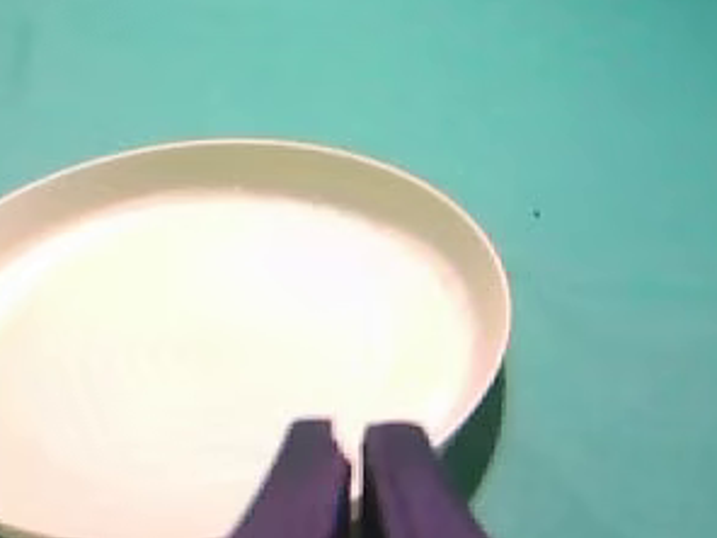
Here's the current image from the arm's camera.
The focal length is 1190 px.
**Does the gap between the lens and the spot at <434, 357> exceed 20 centimetres? (yes/no)**
yes

**How far is the spot at <61, 115> from me, looking through this camera? Roughly is fine. Don't use digits.**
forty-nine centimetres

**Range to the spot at <27, 95>? Roughly is fine. Don't use digits.**
fifty-one centimetres

**I need to know which of the spot at <110, 379> and the spot at <601, 522> is farther from the camera.**
the spot at <110, 379>

**I need to know if the spot at <141, 318> is closer than 90 centimetres to the camera. (yes/no)**
yes

